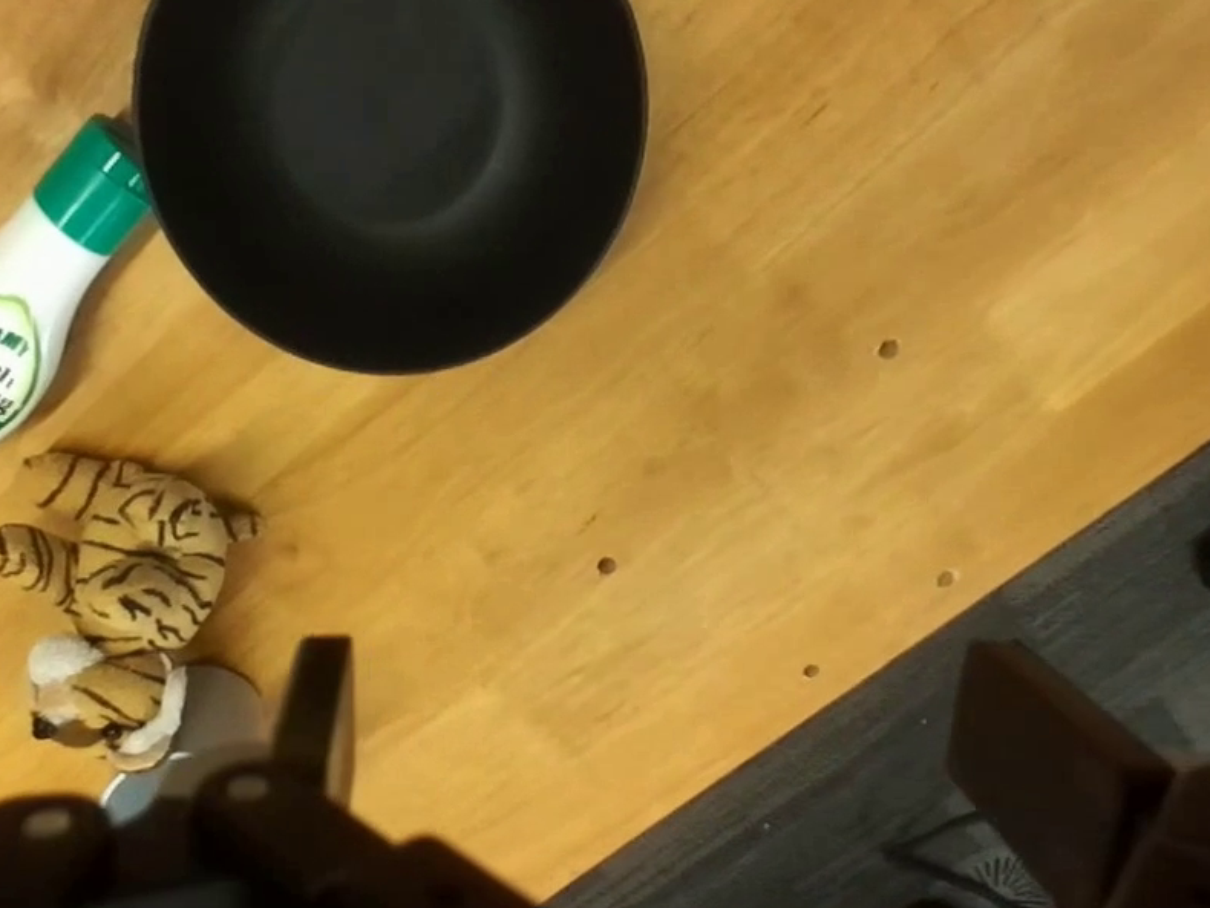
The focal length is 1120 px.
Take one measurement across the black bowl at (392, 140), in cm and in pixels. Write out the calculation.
Actual size ≈ 16.5 cm
Edge pixels: (150, 186), (633, 186)
Size in pixels = 633 − 150 = 483 px
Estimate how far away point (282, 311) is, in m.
0.414
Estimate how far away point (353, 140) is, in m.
0.430
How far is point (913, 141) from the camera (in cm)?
45.5
